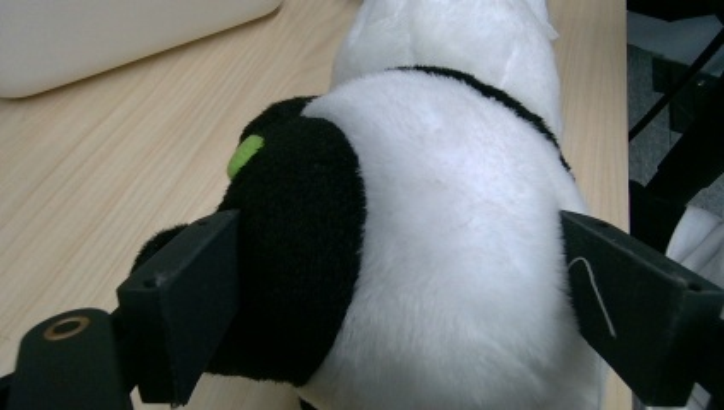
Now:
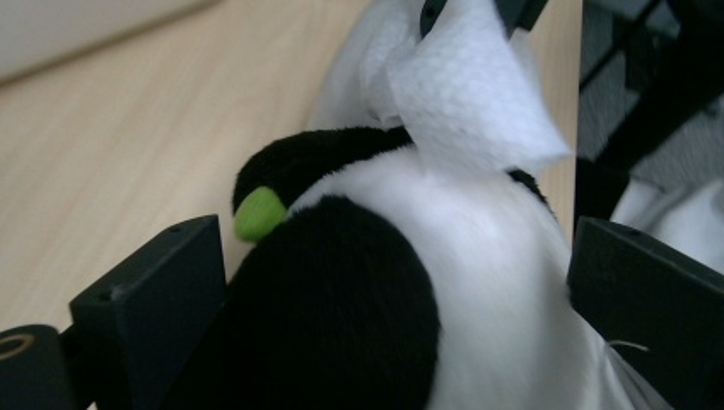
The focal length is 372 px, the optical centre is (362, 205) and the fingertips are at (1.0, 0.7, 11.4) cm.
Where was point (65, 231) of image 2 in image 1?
[110, 218]
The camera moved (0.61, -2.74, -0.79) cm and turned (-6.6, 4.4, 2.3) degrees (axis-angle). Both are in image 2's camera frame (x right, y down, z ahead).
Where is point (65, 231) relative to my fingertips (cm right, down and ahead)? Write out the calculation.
Same point in image 1: (110, 218)
Lens distortion: small
Corrected for the turn = (110, 218) rotated by (6.6, -4.4, -2.3) degrees = (66, 186)
Shift in y = 186 - 231 = -45 px
Pixels from centre = 186 - 205 = -19 px
Depth = (focal length * move down - pixels from centre * move ahead) / shift = (372 * (-2.74) - (-19) * (-0.79)) / (-45) = (-1019.28 - 15.01) / (-45) = -1034.29 / (-45) = 23.0 cm
Right of the camera ≈ -18.5 cm
Down from the camera ≈ 1.6 cm
From the fingertips = (right, down, depth) - fingertips = (-18.5, 1.6, 23.0) - (1.0, 0.7, 11.4) = (-19.5, 0.9, 11.6) cm
Would the fingertips close on that exact spot? no
